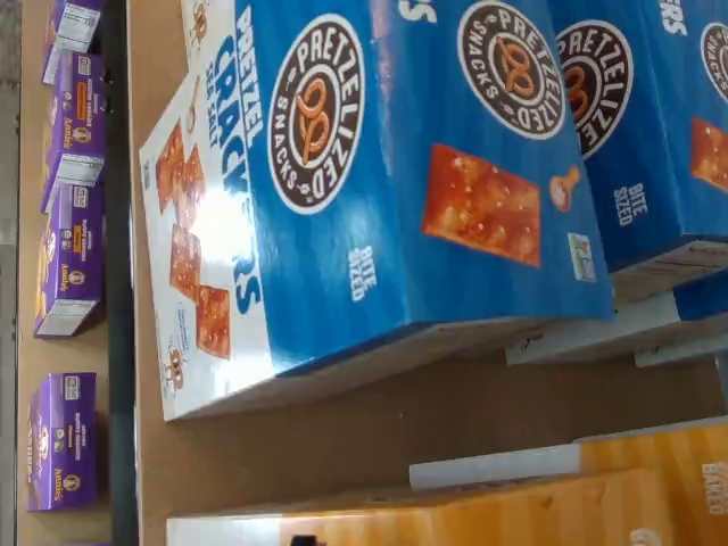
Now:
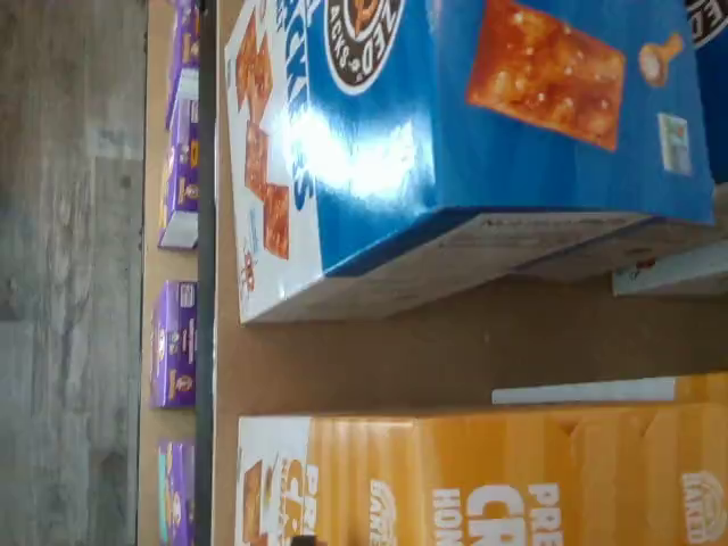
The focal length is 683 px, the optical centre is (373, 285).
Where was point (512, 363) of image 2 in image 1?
[425, 438]
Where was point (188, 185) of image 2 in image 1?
[71, 272]
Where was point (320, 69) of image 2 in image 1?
[264, 188]
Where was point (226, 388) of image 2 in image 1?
[153, 488]
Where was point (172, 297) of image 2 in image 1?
[56, 391]
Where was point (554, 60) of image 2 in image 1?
[487, 196]
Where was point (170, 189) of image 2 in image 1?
[49, 276]
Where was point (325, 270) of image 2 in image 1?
[276, 371]
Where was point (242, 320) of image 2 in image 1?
[167, 417]
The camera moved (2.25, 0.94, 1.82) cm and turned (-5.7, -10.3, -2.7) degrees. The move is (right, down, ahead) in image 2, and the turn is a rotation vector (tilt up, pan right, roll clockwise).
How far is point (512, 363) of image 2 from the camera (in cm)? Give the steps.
Same point in image 1: (425, 438)
Lens distortion: small
With the camera's turn undone = (425, 438) rotated by (5.7, 10.3, 2.7) degrees = (544, 376)
Parallax in x = 544 - 512 = 32 px
Pixels from centre = 544 - 373 = 171 px
Depth = (focal length * move right - pixels from centre * move ahead) / parallax = (683 * 2.25 - 171 * 1.82) / 32 = (1536.75 - 311.22) / 32 = 1225.53 / 32 = 38.3 cm
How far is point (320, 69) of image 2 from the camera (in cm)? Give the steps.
Same point in image 1: (264, 188)
Lens distortion: small
With the camera's turn undone = (264, 188) rotated by (5.7, 10.3, 2.7) degrees = (393, 117)
Parallax in x = 393 - 320 = 73 px
Pixels from centre = 393 - 373 = 20 px
Depth = (focal length * move right - pixels from centre * move ahead) / parallax = (683 * 2.25 - 20 * 1.82) / 73 = (1536.75 - 36.4) / 73 = 1500.35 / 73 = 20.6 cm
